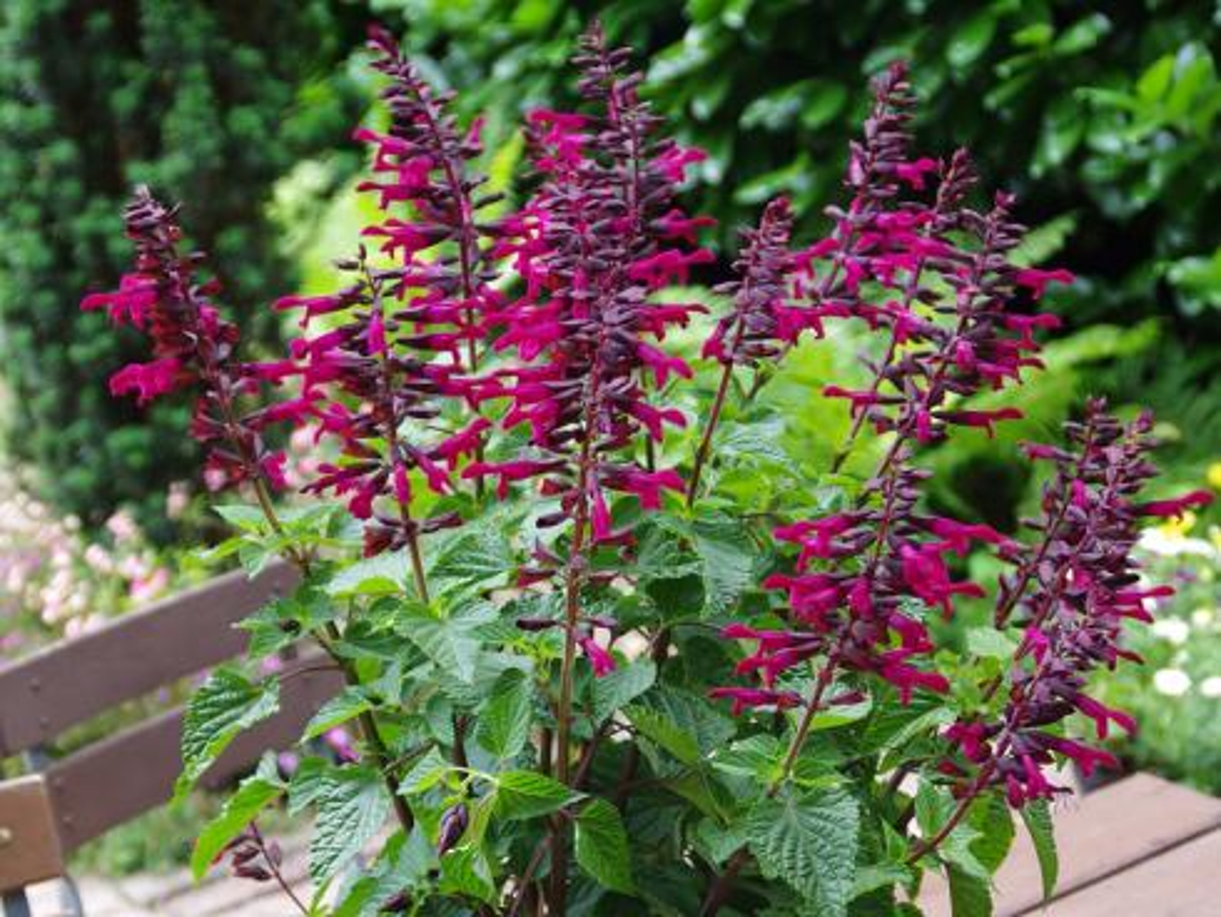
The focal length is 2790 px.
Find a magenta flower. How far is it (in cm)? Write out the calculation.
Pixel: (188, 347)
Edges: (128, 205), (250, 479)
Apparent span = sqrt((250 - 128)^2 + (479 - 205)^2) = 300 px
Real span ≈ 14.6 cm
Distance from the camera = focal length * real span / apparent span = 2790 * 14.6 / 300 = 135.8 cm
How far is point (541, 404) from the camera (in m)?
1.267
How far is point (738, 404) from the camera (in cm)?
151.6
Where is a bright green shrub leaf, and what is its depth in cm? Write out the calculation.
Pixel: (220, 718)
Edges: (175, 796), (270, 679)
Apparent span = sqrt((270 - 175)^2 + (796 - 679)^2) = 151 px
Real span ≈ 7.6 cm
Distance from the camera = focal length * real span / apparent span = 2790 * 7.6 / 151 = 140.4 cm
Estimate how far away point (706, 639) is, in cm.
142.2
